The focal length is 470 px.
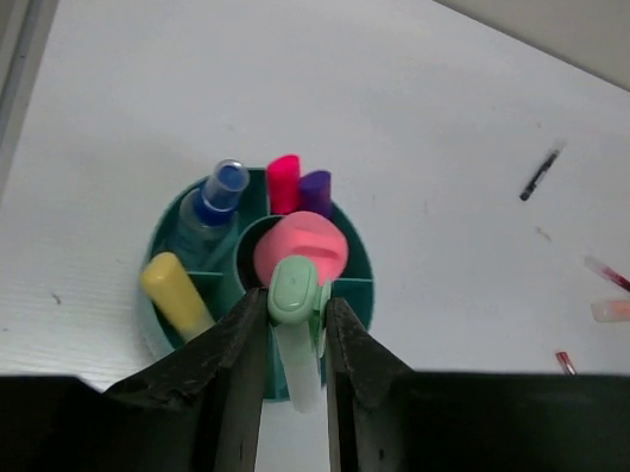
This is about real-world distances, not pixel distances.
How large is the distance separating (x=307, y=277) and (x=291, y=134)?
325mm

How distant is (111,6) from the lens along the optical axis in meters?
0.42

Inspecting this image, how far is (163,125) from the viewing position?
397 millimetres

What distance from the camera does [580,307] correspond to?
544 mm

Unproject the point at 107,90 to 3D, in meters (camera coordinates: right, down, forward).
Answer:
(-0.171, -0.119, 0.386)

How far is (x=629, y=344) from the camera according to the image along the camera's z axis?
559 mm

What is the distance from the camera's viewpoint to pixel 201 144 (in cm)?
40.6

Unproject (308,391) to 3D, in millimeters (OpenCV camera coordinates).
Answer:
(-3, 68, 201)

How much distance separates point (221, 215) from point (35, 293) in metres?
0.16

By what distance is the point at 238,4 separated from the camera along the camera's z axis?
18.88 inches

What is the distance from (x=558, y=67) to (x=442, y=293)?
464 mm

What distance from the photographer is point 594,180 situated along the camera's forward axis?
0.65 m

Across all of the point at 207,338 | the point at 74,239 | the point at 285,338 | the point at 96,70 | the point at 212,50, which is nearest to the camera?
the point at 207,338

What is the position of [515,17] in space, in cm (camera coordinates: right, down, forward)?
(27.8, -30.4, 65.4)

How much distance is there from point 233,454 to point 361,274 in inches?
9.19

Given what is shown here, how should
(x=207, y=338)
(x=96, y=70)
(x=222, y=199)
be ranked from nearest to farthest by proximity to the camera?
(x=207, y=338) < (x=222, y=199) < (x=96, y=70)

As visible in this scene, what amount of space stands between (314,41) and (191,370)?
48.3 cm

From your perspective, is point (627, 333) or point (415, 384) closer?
point (415, 384)

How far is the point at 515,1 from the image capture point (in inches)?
24.84

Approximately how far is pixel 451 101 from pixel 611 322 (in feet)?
1.09

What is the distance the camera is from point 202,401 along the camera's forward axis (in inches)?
2.74

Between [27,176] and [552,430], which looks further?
[27,176]

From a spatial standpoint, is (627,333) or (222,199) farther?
(627,333)
